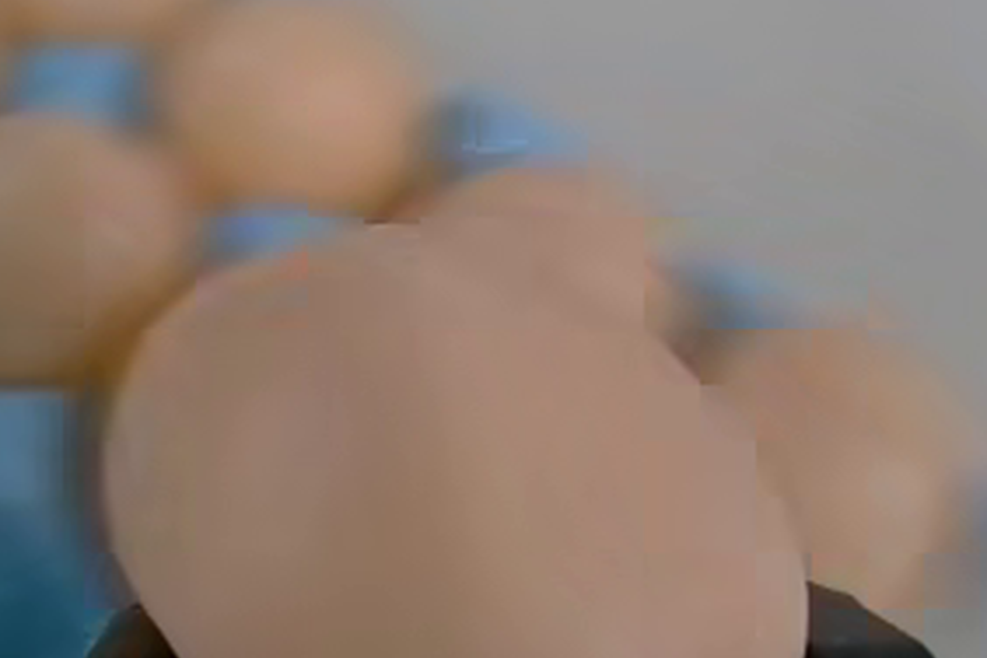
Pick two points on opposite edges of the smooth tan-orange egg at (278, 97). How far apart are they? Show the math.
Physical size ≈ 3.8 cm
Edges: (157, 84), (425, 113)
Size in pixels = √((425 - 157)² + (113 - 84)²) = 270 px
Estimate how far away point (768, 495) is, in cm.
7.9
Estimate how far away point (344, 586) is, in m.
0.069
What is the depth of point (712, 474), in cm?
7.6
